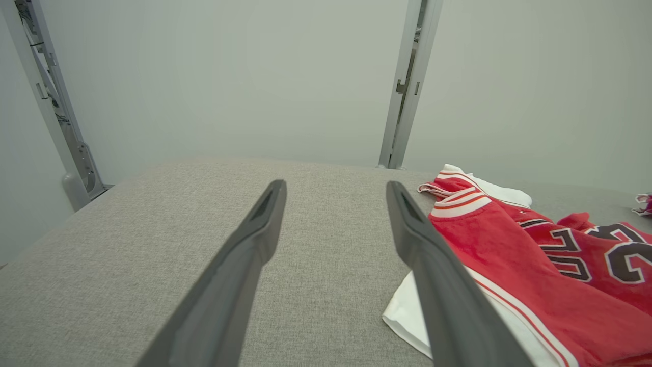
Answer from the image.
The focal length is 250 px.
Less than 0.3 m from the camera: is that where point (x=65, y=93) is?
no
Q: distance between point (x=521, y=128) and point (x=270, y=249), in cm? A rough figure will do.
It's about 90 cm.
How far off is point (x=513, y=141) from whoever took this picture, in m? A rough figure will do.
The camera is 0.75 m from point (x=513, y=141).
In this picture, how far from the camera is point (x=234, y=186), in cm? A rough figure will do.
37 cm.
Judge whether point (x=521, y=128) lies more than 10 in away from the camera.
yes
